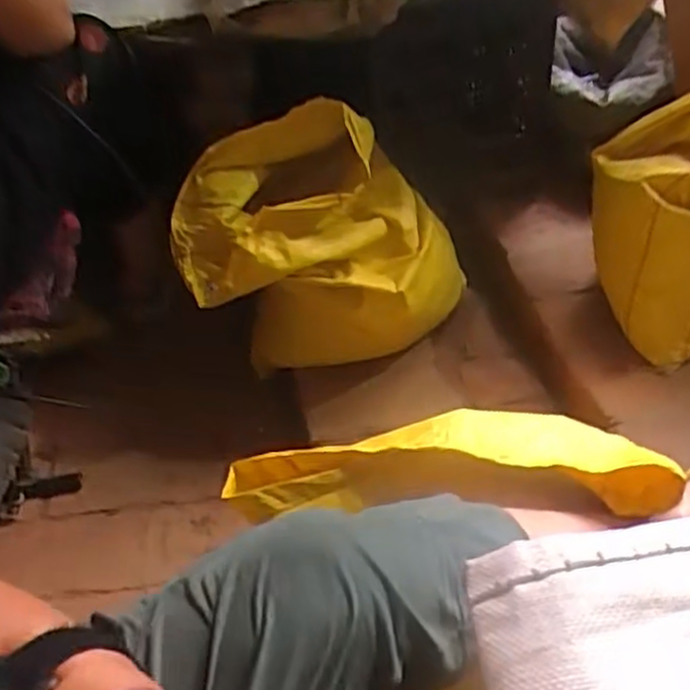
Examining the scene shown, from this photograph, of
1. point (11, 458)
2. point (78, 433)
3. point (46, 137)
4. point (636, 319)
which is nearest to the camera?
point (11, 458)

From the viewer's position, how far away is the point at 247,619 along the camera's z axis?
40.9 centimetres

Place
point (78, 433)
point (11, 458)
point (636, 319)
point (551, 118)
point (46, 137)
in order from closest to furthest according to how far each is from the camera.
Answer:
1. point (11, 458)
2. point (46, 137)
3. point (636, 319)
4. point (78, 433)
5. point (551, 118)

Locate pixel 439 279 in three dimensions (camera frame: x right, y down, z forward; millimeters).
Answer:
(130, -90, 1016)

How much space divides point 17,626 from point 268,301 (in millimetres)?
736

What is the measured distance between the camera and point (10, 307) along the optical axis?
0.813 meters

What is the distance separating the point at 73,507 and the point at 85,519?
0.080 feet

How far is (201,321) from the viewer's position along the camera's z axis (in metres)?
1.163

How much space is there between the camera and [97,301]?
1164 millimetres

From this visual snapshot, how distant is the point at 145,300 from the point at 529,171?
2.147ft

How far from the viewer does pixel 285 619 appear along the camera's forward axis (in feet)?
1.333

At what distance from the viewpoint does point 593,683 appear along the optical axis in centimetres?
27.9

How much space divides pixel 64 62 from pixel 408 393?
0.626 m

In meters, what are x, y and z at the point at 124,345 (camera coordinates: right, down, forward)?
(-0.356, 0.001, 1.193)

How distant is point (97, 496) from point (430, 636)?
67.9 cm

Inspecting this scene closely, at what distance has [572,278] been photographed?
3.687ft

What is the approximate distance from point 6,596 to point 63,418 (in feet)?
2.796

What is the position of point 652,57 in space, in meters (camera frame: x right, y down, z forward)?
(0.563, -0.525, 1.350)

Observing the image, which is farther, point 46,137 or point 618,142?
point 618,142

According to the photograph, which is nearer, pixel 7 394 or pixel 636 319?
pixel 7 394

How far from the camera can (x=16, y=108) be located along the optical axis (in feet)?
2.971

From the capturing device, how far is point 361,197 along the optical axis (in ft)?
3.226

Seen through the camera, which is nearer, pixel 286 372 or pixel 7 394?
pixel 7 394
